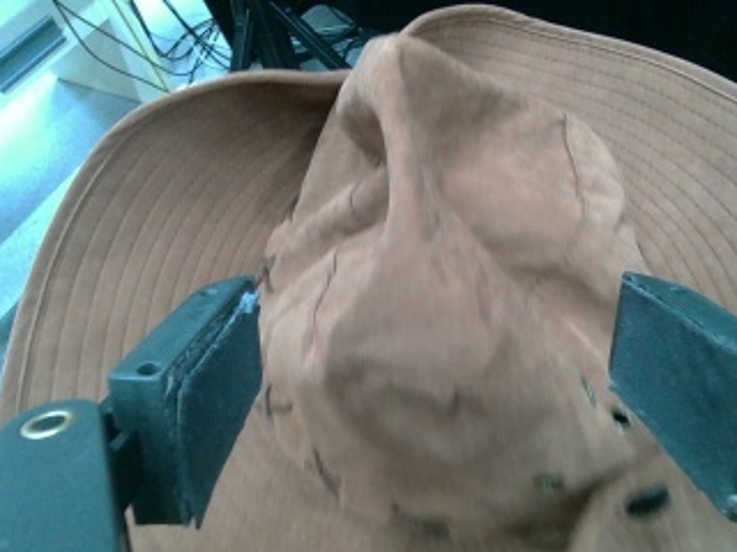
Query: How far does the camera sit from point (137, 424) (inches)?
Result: Point (137, 424) sits about 2.6 in away.
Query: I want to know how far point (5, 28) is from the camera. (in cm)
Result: Maybe 113.3 cm.
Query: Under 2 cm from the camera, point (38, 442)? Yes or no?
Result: No.
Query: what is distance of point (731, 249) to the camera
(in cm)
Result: 21.6 cm or so.
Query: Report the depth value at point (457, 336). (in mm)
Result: Close to 118 mm.
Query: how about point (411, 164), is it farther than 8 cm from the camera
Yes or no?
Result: Yes.
